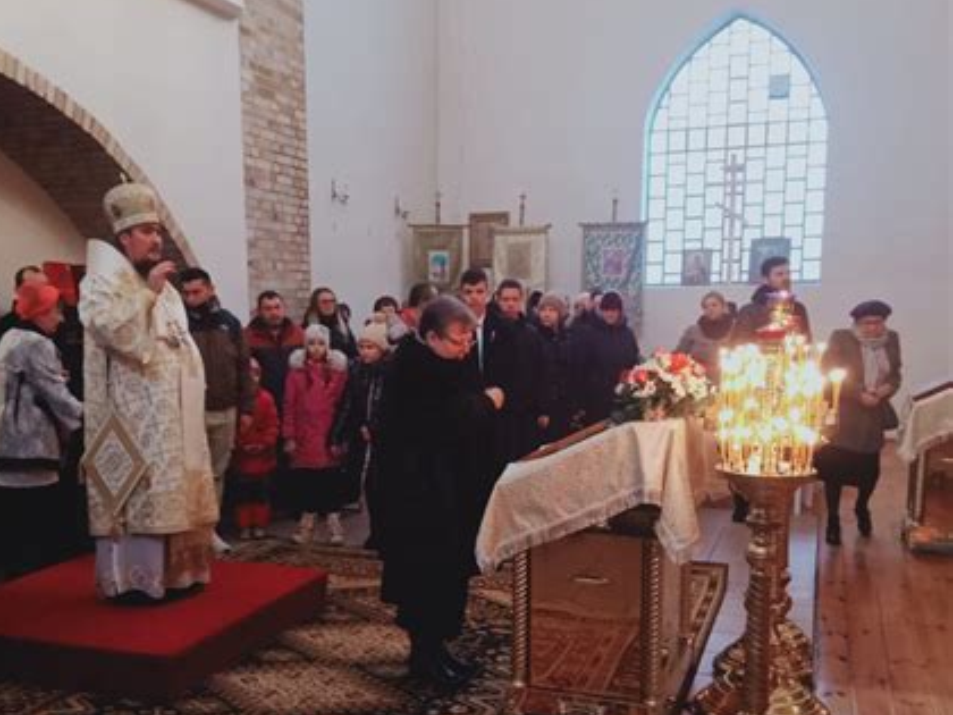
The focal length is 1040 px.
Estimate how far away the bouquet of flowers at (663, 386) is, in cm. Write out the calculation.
Edges: (616, 389), (713, 388)
True span: about 36.5 cm
Span in the image = sqrt((713 - 616)^2 + (389 - 388)^2) = 97 px
Distance from the camera = focal length * true span / span in the image = 1040 * 36.5 / 97 = 391.3 cm
